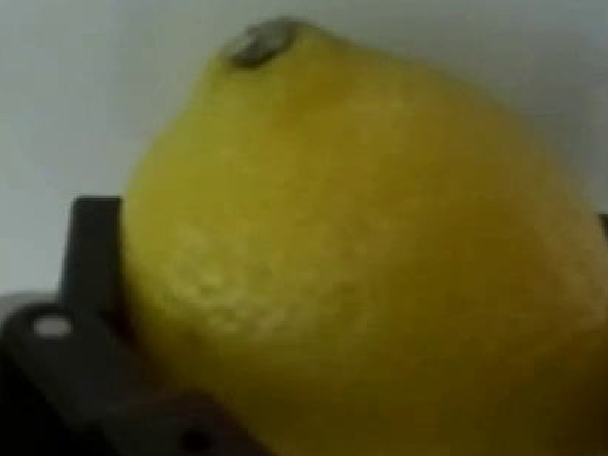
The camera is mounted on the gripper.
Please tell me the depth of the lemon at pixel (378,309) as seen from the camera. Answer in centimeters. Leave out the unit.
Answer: 12.9
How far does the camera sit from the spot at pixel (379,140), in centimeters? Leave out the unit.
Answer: 13.8
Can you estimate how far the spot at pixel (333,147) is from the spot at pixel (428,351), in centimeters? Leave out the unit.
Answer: 2.7
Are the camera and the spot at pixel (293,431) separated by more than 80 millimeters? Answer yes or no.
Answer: yes
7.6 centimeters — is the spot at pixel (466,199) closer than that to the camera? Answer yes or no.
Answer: no
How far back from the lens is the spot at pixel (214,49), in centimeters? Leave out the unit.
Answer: 16.5
